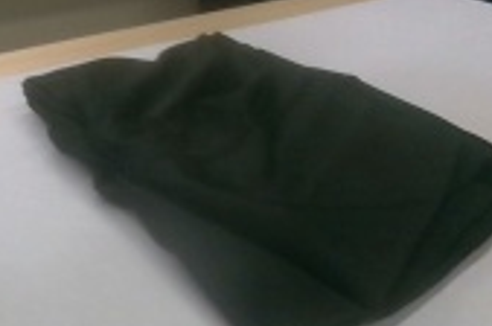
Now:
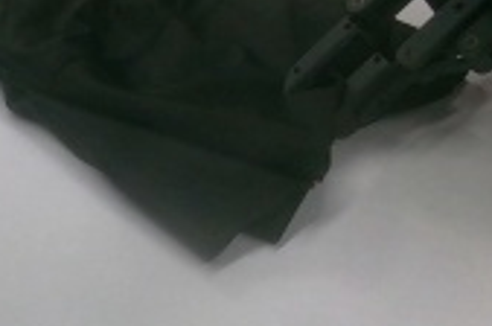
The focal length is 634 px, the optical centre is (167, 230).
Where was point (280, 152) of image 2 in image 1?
[349, 258]
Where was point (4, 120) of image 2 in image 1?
[92, 204]
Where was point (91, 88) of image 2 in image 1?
[175, 183]
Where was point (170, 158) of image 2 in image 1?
[245, 254]
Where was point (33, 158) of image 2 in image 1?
[116, 242]
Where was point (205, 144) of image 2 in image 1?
[279, 243]
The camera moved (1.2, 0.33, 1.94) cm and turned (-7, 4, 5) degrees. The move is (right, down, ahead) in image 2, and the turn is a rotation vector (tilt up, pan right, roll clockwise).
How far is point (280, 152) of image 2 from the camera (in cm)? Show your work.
In image 1: (349, 258)
Lens distortion: small
Without the rotation = (349, 258) rotated by (7, -4, -5) degrees = (301, 167)
Parallax in x = 301 - 280 = 21 px
Pixels from centre = 301 - 167 = 134 px
Depth = (focal length * move right - pixels from centre * move ahead) / parallax = (634 * 1.2 - 134 * 1.94) / 21 = (760.8 - 259.96) / 21 = 500.84 / 21 = 23.8 cm
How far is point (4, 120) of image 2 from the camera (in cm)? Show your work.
In image 1: (92, 204)
Lens distortion: small
Without the rotation = (92, 204) rotated by (7, -4, -5) degrees = (40, 134)
Parallax in x = 40 - 4 = 36 px
Pixels from centre = 40 - 167 = -127 px
Depth = (focal length * move right - pixels from centre * move ahead) / parallax = (634 * 1.2 - (-127) * 1.94) / 36 = (760.8 - (-246.38)) / 36 = 1007.18 / 36 = 28.0 cm
